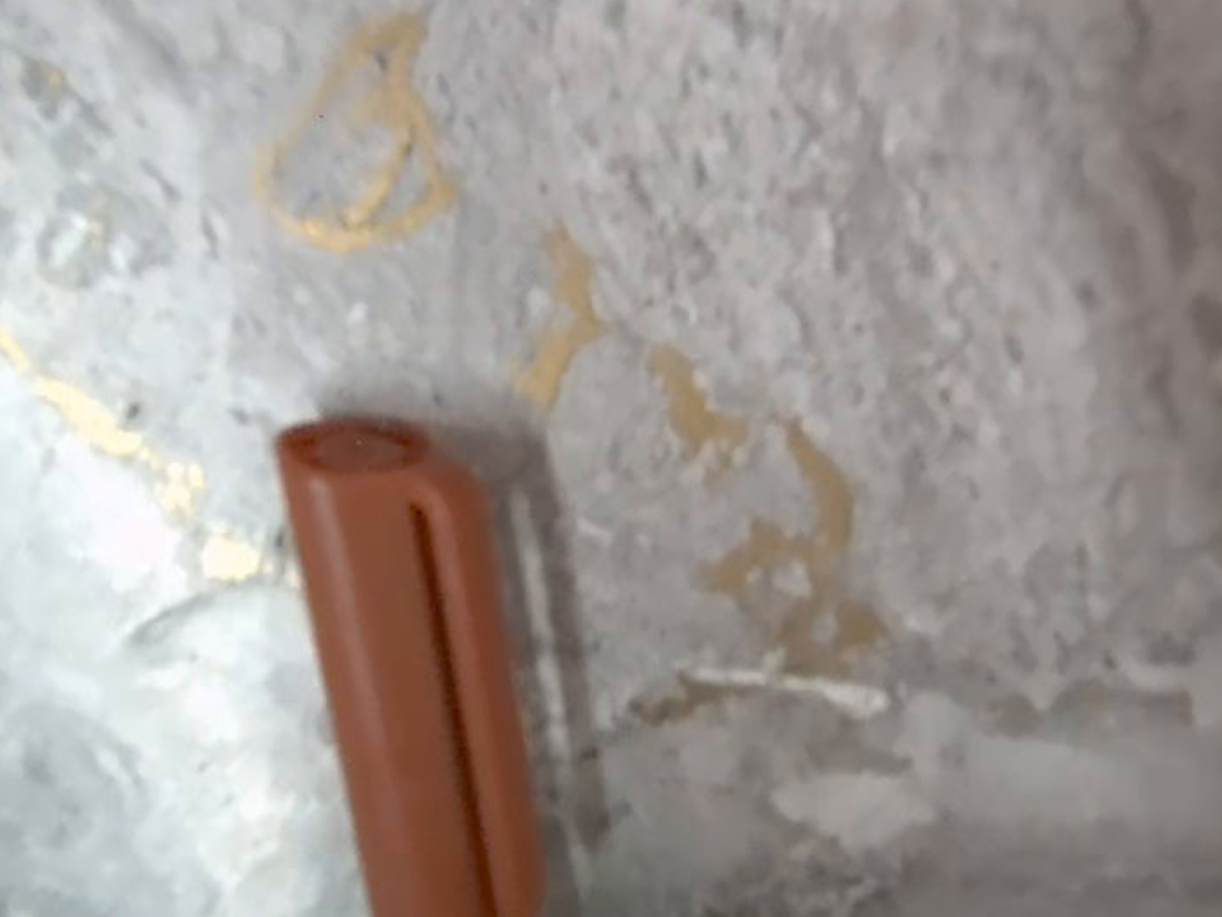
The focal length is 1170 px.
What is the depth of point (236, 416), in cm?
8.8
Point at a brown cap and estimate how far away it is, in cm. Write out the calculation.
Pixel: (407, 598)
Edges: (336, 735), (515, 698)
Apparent size = sqrt((515 - 336)**2 + (735 - 698)**2) = 183 px
True size ~ 1.2 cm
Depth = focal length * true size / apparent size = 1170 * 1.2 / 183 = 7.7 cm
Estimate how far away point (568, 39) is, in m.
0.082
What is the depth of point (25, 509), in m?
0.090
